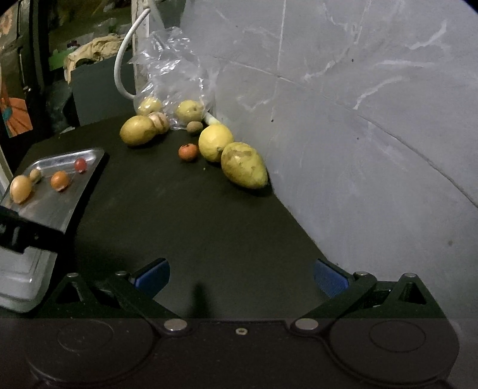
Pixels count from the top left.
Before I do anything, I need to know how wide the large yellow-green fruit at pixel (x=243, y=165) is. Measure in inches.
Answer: 2.0 in
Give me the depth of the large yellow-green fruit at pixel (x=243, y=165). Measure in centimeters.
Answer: 26.5 cm
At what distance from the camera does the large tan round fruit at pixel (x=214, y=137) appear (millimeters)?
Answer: 298 mm
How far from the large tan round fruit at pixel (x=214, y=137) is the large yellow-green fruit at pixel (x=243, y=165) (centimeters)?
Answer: 7.0 cm
